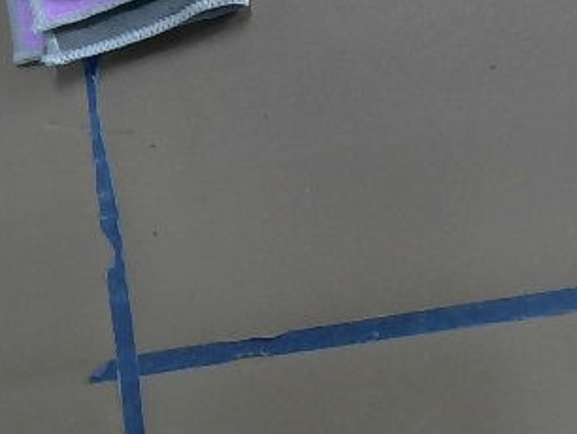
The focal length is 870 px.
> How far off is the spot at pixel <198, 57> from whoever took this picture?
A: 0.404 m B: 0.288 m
A
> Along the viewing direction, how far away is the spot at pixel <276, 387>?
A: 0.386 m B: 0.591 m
A
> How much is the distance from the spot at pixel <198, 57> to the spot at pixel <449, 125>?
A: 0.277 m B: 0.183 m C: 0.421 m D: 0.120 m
D
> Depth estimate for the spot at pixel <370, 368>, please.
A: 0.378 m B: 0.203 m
A
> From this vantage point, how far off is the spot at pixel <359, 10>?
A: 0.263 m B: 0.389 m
B
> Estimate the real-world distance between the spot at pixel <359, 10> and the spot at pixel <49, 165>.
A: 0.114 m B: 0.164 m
B
